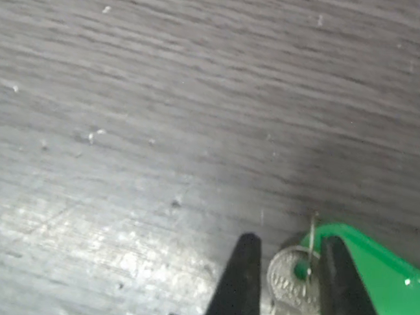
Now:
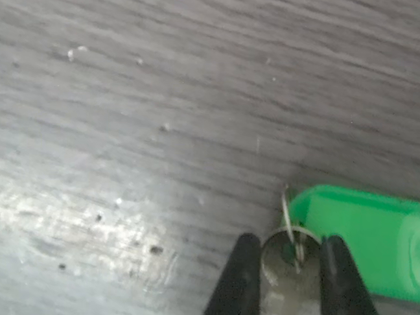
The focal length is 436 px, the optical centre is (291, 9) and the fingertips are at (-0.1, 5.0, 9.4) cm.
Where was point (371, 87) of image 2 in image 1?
[366, 158]
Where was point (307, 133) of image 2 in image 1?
[307, 205]
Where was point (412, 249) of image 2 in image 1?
out of view
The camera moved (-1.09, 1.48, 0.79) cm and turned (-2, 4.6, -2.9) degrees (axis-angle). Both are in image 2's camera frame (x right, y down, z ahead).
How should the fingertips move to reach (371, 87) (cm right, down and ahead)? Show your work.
In image 1: (366, 158)
Lens distortion: small, but non-square pixels can throw off triangulation
Estimated depth ≈ 10.5 cm
Right of the camera = (x - centre x) × depth / focal length = (371 - 291) × 10.5 / 436 = 1.9 cm
Down from the camera = (y - centre y) × depth / focal length = (87 - 9) × 10.5 / 436 = 1.9 cm
Offset = (right, down, depth) - fingertips = (1.9, 1.9, 10.5) - (-0.1, 5.0, 9.4) = (2.0, -3.1, 1.1) cm
Would the fingertips close on that exact spot? no
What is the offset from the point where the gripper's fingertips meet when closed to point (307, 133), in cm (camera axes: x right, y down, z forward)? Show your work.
In image 1: (307, 205)
Lens distortion: small, but non-square pixels can throw off triangulation
Estimated depth ≈ 10.5 cm
Right of the camera ≈ 0.4 cm
Down from the camera ≈ 2.8 cm
Offset = (right, down, depth) - fingertips = (0.4, 2.8, 10.5) - (-0.1, 5.0, 9.4) = (0.5, -2.2, 1.1) cm
Would the fingertips close on that exact spot? no
